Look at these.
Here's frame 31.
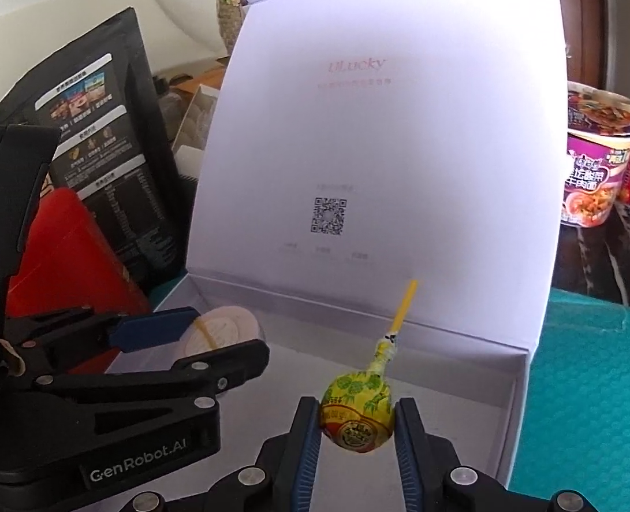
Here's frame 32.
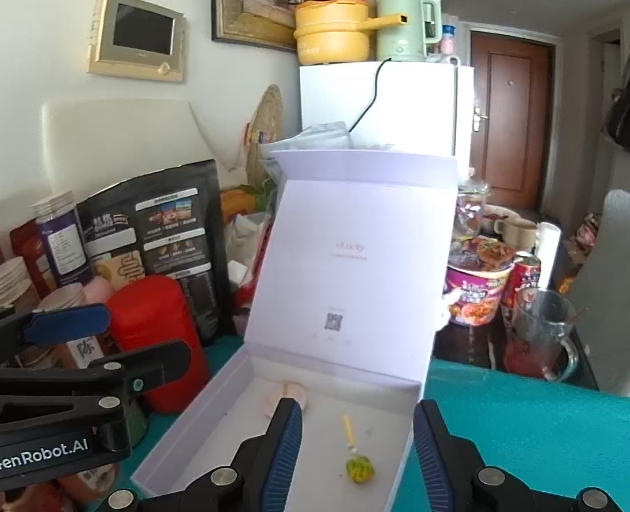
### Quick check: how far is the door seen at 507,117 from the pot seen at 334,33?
Around 310.1cm.

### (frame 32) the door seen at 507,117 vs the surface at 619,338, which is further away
I think the door seen at 507,117.

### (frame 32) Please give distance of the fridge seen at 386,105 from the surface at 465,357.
Best guess: 74.9cm.

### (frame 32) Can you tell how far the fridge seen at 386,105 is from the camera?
Estimated at 93.6cm.

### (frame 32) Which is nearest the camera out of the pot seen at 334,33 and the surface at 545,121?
The pot seen at 334,33 is nearer the lens.

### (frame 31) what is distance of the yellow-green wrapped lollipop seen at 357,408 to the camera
The yellow-green wrapped lollipop seen at 357,408 sits about 10.5cm away.

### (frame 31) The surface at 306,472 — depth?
Roughly 8.0cm from the viewpoint.

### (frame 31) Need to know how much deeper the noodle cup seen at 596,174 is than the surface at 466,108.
Around 8.4cm deeper.

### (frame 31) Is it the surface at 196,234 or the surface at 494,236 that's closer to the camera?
The surface at 494,236, I think.

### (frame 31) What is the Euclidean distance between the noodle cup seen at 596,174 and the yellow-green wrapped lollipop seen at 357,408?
Best guess: 28.7cm.

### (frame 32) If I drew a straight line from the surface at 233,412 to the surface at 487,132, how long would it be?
Estimated: 378.7cm.

